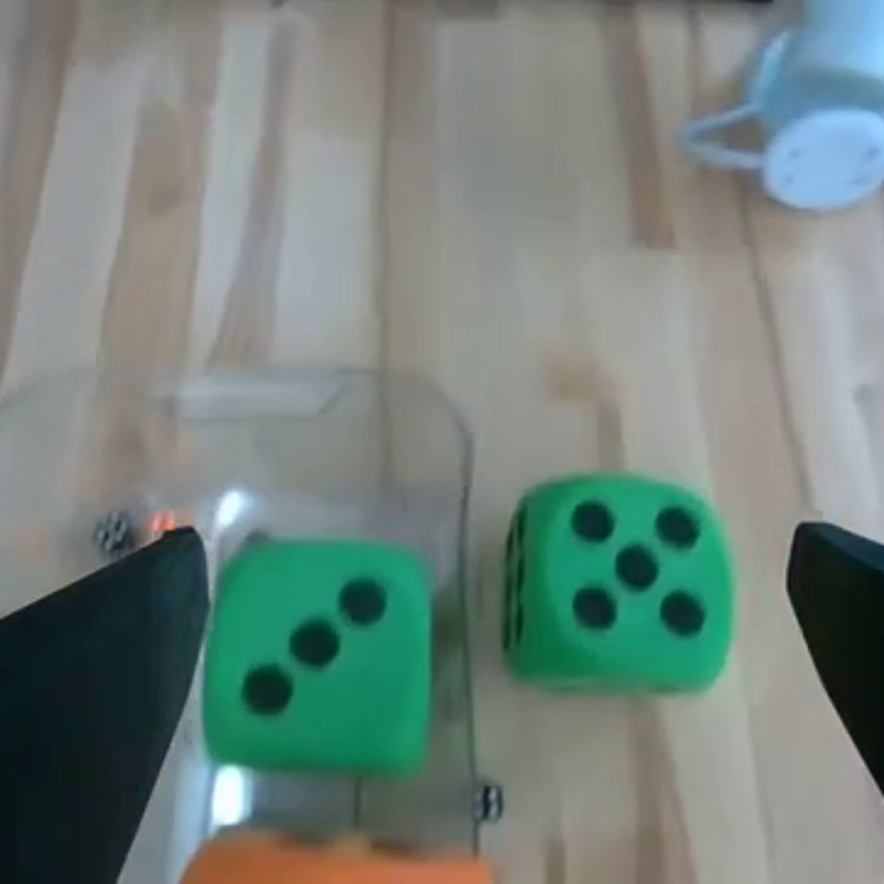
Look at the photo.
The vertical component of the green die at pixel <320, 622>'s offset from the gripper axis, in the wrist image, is 9.9 cm down.
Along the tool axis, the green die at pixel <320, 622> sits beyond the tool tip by 14.1 cm.
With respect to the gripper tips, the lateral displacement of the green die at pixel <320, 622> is 5.2 cm to the left.
